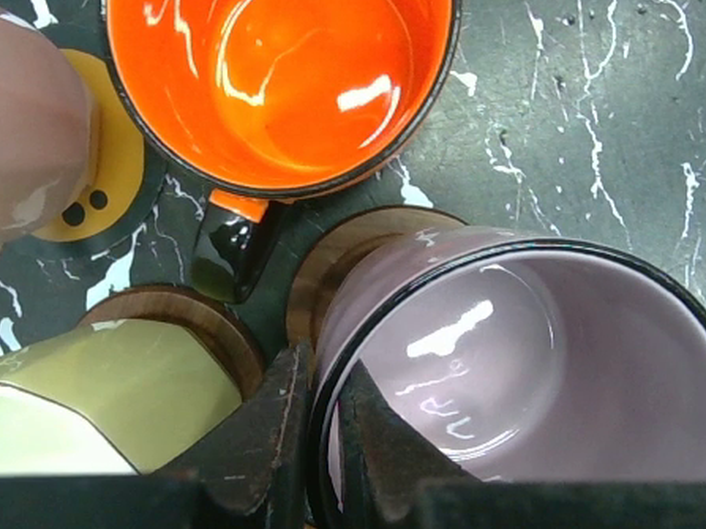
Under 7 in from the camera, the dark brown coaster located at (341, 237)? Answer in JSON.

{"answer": false}

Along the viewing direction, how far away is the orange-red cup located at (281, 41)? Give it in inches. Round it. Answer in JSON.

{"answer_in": 9}

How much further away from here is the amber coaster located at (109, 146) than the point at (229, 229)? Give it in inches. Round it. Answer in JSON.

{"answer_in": 3}

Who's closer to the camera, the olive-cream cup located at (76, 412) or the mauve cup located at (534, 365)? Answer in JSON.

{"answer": "olive-cream cup"}

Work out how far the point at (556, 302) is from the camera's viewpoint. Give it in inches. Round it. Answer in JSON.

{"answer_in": 7}

